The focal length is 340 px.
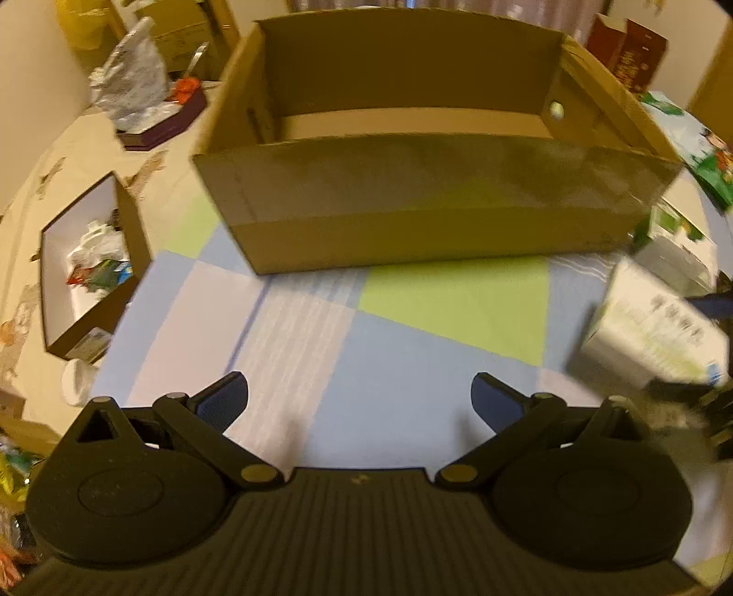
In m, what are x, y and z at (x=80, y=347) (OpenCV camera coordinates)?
(-0.497, 0.100, 0.454)

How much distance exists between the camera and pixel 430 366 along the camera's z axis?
8.99 inches

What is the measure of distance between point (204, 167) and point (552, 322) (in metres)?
0.262

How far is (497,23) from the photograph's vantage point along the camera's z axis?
0.244 m

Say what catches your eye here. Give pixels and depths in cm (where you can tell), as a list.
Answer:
- silver bag (133, 78): 69.6 cm
- red box (628, 51)
- cardboard box (431, 202): 19.4 cm

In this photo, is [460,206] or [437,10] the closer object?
[460,206]

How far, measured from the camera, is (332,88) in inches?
12.80

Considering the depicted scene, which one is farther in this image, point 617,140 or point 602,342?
point 617,140

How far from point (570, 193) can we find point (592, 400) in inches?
6.12

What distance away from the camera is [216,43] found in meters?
0.779

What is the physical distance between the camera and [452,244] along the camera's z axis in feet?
0.781

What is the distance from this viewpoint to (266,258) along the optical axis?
0.238 m

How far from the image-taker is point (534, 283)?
0.253 meters

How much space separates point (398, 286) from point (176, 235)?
206 mm

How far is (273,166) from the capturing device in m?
0.160

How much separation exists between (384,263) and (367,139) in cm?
12.0

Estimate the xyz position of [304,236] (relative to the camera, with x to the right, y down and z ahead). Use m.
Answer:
(-0.035, -0.035, 0.218)

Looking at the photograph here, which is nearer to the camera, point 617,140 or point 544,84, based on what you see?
point 617,140
